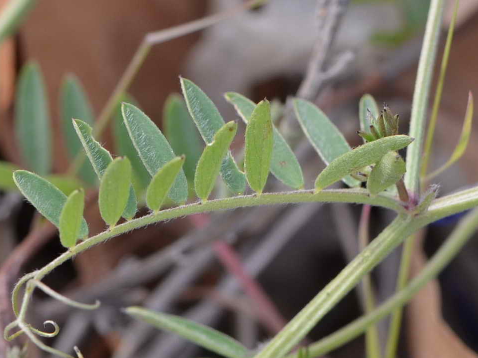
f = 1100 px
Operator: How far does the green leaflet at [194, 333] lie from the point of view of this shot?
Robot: approx. 0.169 m
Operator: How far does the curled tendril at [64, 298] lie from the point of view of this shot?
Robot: approx. 0.148 m
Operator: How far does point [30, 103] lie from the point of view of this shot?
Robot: approx. 0.249 m
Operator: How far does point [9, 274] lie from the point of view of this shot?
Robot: approx. 0.194 m
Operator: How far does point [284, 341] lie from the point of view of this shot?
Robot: approx. 0.153 m
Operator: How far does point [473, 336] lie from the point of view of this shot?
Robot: approx. 0.252 m
